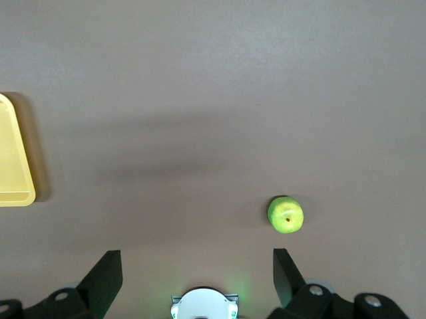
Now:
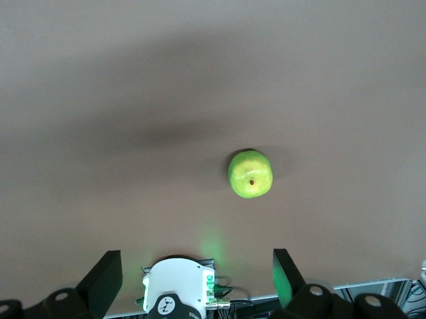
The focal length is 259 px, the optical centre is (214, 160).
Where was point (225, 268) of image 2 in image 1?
[249, 305]
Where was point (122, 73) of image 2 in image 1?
[206, 129]
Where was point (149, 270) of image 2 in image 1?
[178, 301]
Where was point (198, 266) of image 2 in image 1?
[225, 300]
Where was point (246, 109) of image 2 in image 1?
[287, 165]
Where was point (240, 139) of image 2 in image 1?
[279, 187]
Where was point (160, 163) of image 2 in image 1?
[215, 198]
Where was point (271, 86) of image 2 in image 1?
[307, 151]
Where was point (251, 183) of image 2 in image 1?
[288, 220]
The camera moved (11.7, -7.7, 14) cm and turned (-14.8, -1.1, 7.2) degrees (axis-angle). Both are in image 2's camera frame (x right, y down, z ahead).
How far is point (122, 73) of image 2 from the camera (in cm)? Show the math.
Same point in image 1: (206, 129)
Lens distortion: small
Without the rotation = (206, 129) rotated by (14.8, 1.1, -7.2) degrees = (202, 59)
Shift in x = 202 - 122 = 80 px
Pixels from centre = 202 - 214 = -12 px
Depth = (focal length * move right - pixels from centre * move ahead) / shift = (259 * 11.7 - (-12) * 14) / 80 = (3030.3 - (-168)) / 80 = 3198.3 / 80 = 40.0 cm
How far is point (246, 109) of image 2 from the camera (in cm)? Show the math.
Same point in image 1: (287, 165)
Lens distortion: small
Without the rotation = (287, 165) rotated by (14.8, 1.1, -7.2) degrees = (291, 87)
Shift in x = 291 - 246 = 45 px
Pixels from centre = 291 - 214 = 77 px
Depth = (focal length * move right - pixels from centre * move ahead) / shift = (259 * 11.7 - 77 * 14) / 45 = (3030.3 - 1078) / 45 = 1952.3 / 45 = 43.4 cm
